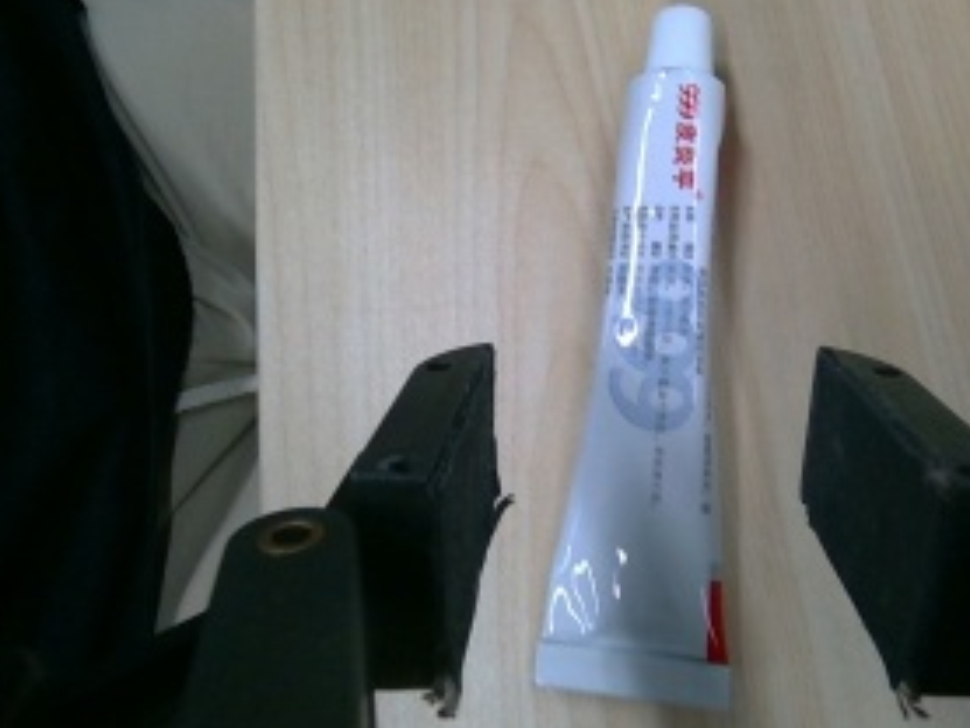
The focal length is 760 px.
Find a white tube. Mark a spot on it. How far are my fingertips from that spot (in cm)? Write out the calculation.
Where the fingertips would meet: at (637, 390), depth ≈ 11.2 cm
White tube: at (656, 365), depth ≈ 13.9 cm
Forward = object depth − fingertip depth = 13.9 − 11.2 = 2.7 cm
Right of the fingertips ≈ 0.6 cm
Down from the fingertips ≈ -0.3 cm
Total distance = √(forward² + right² + down²) = √(2.7² + 0.6² + (-0.3)²) = 2.8 cm
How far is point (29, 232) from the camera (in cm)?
23.4
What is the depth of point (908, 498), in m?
0.075
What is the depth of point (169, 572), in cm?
25.0
